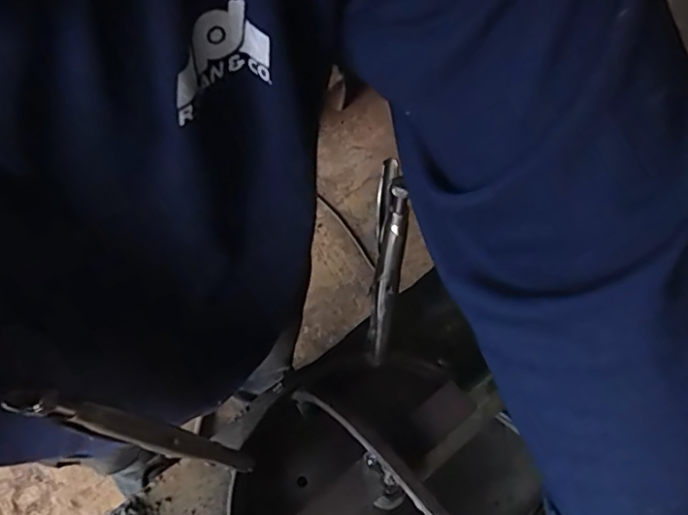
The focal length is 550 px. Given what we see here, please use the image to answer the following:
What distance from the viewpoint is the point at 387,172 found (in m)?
0.35

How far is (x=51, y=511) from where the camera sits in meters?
1.13

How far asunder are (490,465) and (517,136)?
32.1 cm

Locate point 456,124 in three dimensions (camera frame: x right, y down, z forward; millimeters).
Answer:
(43, -50, 209)

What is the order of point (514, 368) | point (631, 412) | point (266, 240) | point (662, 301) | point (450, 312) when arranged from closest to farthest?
point (662, 301) → point (631, 412) → point (514, 368) → point (266, 240) → point (450, 312)

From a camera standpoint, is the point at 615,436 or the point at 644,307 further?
the point at 615,436

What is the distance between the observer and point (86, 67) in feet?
0.61

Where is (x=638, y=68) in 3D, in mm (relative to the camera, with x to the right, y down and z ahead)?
(96, -61, 178)

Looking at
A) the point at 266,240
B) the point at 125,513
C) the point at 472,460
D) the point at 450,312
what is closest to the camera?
the point at 266,240

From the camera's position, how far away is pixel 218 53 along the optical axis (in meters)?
0.21

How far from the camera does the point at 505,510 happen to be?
412 millimetres

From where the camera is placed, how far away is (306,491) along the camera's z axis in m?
0.41

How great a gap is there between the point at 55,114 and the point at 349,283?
1.21 m

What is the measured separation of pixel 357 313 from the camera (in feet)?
4.49

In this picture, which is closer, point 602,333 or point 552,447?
point 602,333

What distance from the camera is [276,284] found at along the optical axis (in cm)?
37.0

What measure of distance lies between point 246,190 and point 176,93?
0.228 feet

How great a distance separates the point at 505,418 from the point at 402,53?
0.33 metres

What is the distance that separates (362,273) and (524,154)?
3.994 feet

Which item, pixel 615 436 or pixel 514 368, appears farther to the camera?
pixel 514 368

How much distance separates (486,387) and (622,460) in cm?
16.9

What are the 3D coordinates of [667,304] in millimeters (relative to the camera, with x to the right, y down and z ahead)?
(124, 18, 206)

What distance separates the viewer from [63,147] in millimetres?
212
